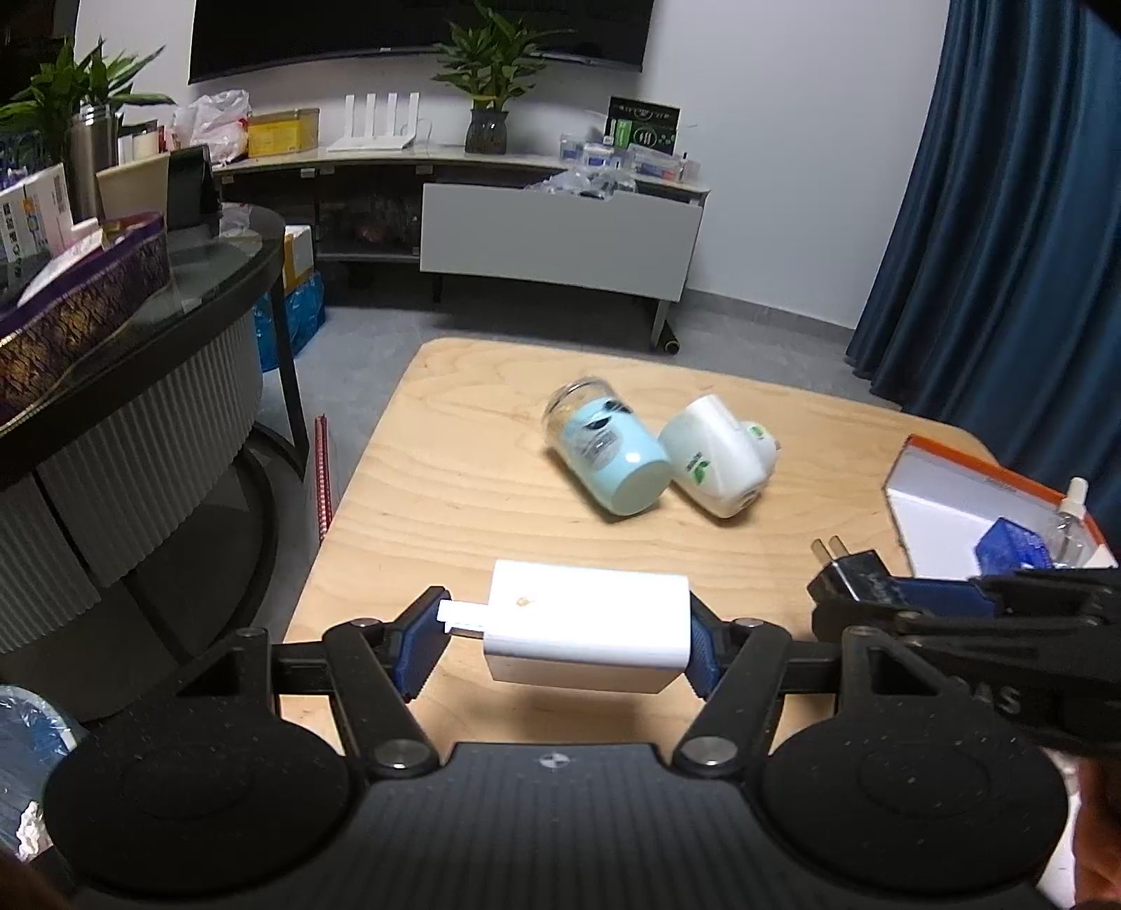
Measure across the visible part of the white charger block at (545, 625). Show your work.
Physical span ≈ 5.9 cm
Endpoints: (438, 616), (691, 638)
Apparent span = √((691 − 438)² + (638 − 616)²) = 254 px
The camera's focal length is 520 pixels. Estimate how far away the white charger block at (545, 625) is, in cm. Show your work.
Distance from the camera = focal length × physical span ÷ apparent span = 520 × 5.9 ÷ 254 = 12.1 cm
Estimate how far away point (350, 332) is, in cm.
103.0
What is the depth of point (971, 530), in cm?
27.7
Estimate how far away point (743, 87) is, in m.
0.941
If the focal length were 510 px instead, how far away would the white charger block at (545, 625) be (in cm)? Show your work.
Distance from the camera = focal length × physical span ÷ apparent span = 510 × 5.9 ÷ 254 = 11.8 cm
